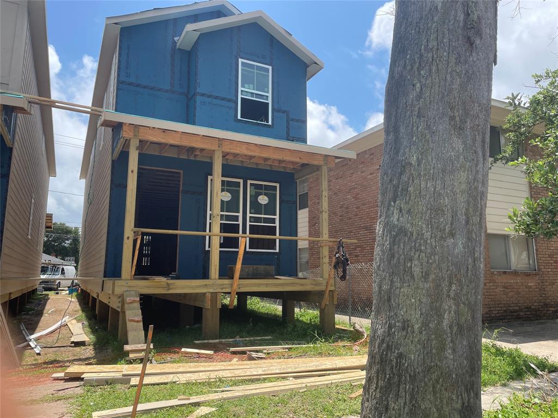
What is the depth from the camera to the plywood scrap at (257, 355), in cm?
671.5
